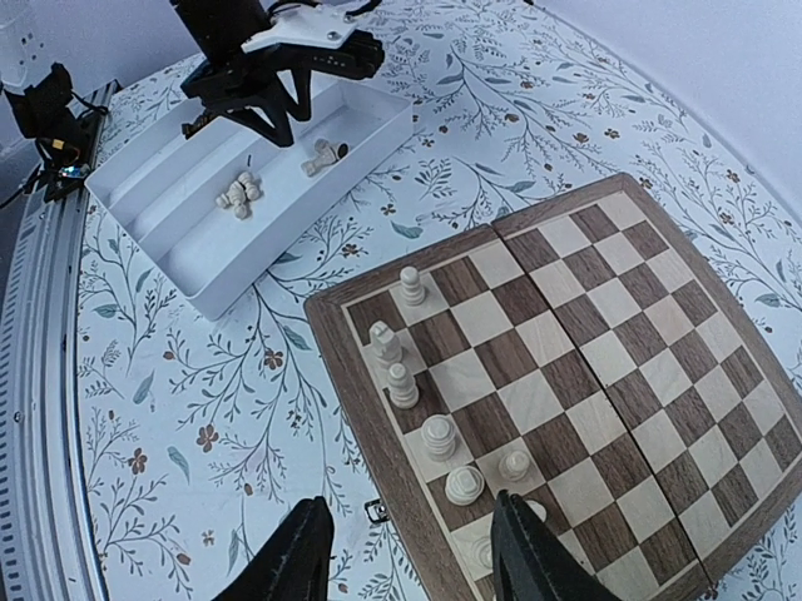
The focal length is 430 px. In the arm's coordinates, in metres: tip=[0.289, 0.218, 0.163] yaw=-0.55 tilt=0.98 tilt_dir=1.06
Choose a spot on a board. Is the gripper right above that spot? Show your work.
Board: pixel (602, 338)
Spot straight below the gripper: (423, 522)
Error right in the picture ≈ 0.117 m
Error up in the picture ≈ 0.101 m
Picture right, in the arm's axes = (cos(yaw), sin(yaw)) = (cos(-0.55), sin(-0.55)) = (0.853, -0.523)
Picture up, in the arm's axes = (-sin(yaw), cos(yaw)) = (0.523, 0.853)
Move = error right × picture right + error up × picture up = 0.117 × (0.853, -0.523) + 0.101 × (0.523, 0.853) = (0.153, 0.025) m
New position = tip + move = (0.289, 0.218) + (0.153, 0.025) = (0.442, 0.243) m
Distance to move = √(0.153² + 0.025²) = 0.155 m
Lined up (within 0.02 m)? 0.155 ≥ 0.02, so no
